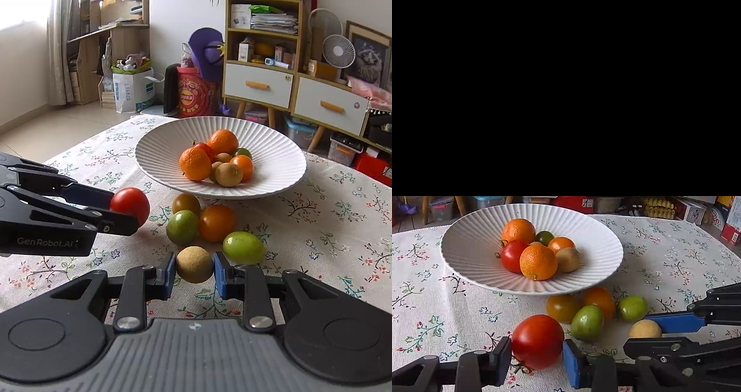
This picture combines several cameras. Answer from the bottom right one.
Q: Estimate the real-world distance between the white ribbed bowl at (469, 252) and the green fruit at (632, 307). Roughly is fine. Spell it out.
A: eighteen centimetres
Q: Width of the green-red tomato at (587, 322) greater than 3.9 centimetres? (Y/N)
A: N
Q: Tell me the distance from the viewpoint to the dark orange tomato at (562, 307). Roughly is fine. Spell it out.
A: twenty centimetres
